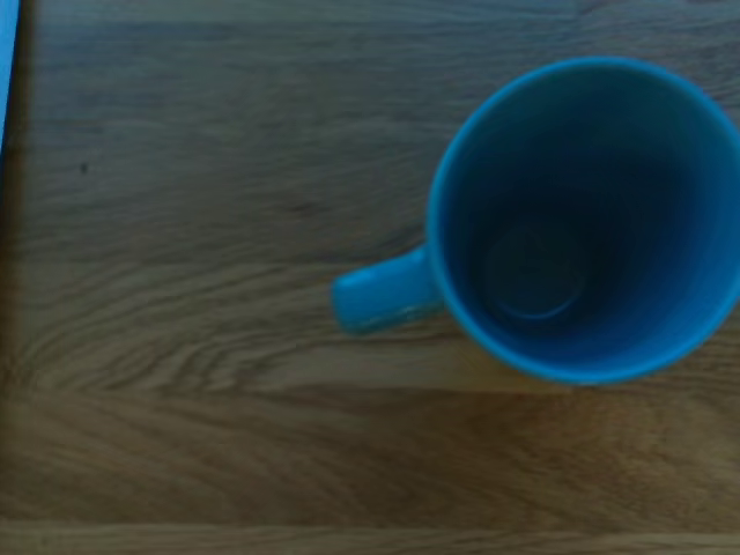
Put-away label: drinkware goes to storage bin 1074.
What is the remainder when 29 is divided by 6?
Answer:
Five
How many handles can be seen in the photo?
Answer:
There is one handle.
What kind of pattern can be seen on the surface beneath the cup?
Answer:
The surface has a wood grain pattern with wavy lines.
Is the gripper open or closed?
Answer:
No gripper fingers are clearly visible, so it isn't possible to tell.
Tell me how far into the scene the surface at (231, 496) sits, measured from the camera. Give it in cm. Round it.
Answer:
I'd estimate 28 cm.
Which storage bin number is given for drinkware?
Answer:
Bin 1074
